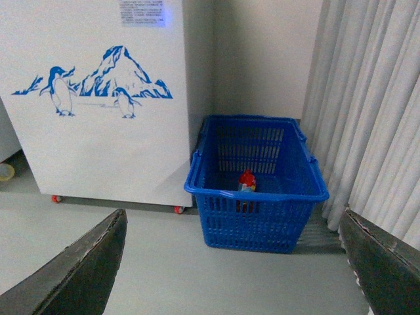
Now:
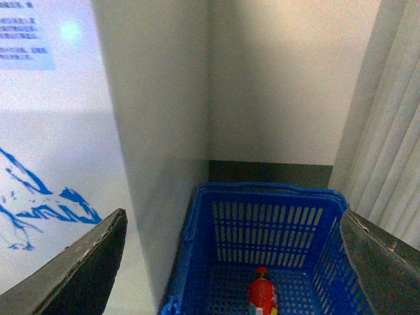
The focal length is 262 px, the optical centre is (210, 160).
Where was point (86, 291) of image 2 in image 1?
on the gripper
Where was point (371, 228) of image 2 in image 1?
on the gripper
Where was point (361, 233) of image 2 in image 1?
on the gripper
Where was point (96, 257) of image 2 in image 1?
on the gripper
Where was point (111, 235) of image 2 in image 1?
on the gripper
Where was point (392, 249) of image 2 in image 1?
on the gripper
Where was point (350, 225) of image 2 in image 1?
on the gripper
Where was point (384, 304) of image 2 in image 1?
on the gripper
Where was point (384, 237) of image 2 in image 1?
on the gripper
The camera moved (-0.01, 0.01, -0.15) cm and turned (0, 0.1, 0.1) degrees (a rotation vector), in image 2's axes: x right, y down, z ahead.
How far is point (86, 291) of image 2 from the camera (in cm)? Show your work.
Match in image 1: it moves with the camera, so can't triangulate
Estimated depth ~ 7.4 cm
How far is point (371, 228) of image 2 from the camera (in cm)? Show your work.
Match in image 1: it moves with the camera, so can't triangulate
Estimated depth ~ 8.6 cm
